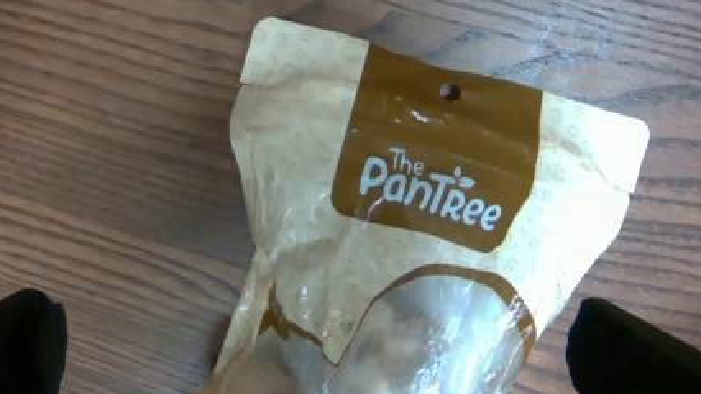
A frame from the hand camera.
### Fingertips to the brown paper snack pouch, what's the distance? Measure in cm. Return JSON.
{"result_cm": 10.1}

